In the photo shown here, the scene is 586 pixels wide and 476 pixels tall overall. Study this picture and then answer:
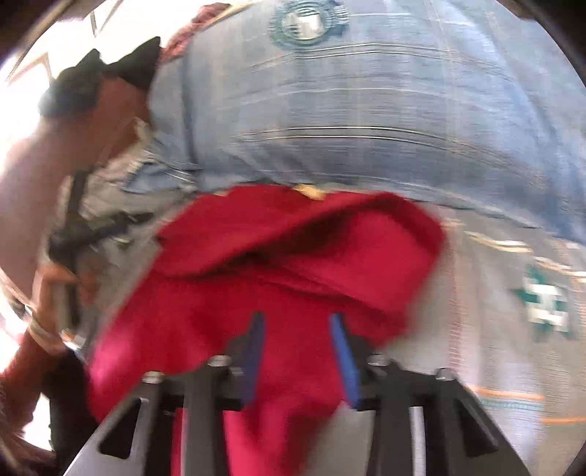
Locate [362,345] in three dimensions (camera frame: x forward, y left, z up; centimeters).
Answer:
(8.5, -2.9, -3.6)

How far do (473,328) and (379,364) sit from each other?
0.163m

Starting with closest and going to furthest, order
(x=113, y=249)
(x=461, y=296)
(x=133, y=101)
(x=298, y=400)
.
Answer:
(x=298, y=400), (x=461, y=296), (x=113, y=249), (x=133, y=101)

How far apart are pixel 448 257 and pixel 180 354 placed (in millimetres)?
317

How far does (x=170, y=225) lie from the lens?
343 mm

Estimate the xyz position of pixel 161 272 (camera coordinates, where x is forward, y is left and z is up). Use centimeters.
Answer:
(28.7, 18.9, -2.2)

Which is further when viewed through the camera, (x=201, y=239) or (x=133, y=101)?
(x=133, y=101)

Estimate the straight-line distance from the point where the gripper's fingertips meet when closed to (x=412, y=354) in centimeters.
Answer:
11.8

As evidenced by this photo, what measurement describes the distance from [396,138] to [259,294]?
0.302m

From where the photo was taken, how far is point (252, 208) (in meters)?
0.333

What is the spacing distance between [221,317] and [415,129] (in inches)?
14.59

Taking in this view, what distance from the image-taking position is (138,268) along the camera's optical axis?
1.185ft

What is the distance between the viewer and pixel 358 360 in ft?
0.250

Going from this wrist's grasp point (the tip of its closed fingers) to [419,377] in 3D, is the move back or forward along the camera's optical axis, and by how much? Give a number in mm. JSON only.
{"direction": "back", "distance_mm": 67}

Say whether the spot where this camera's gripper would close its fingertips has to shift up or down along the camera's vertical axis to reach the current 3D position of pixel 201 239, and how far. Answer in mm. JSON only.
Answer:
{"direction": "up", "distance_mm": 62}

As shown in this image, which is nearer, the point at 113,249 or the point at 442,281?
the point at 442,281

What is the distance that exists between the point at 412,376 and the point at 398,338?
12.9 cm

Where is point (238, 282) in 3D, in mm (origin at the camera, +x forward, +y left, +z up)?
(248, 60, -29)

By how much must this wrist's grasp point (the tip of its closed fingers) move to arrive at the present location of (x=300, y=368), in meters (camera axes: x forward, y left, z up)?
(0.036, -0.005, -0.052)

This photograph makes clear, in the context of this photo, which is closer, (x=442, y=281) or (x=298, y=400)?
(x=298, y=400)

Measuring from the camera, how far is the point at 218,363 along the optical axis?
0.075 metres

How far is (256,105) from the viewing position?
365mm

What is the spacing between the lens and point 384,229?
0.639 feet

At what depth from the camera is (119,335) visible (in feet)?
0.754

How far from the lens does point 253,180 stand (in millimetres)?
454

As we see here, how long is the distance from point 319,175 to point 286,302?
26.4 centimetres

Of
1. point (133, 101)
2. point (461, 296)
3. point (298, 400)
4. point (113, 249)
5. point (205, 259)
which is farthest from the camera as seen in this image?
point (133, 101)
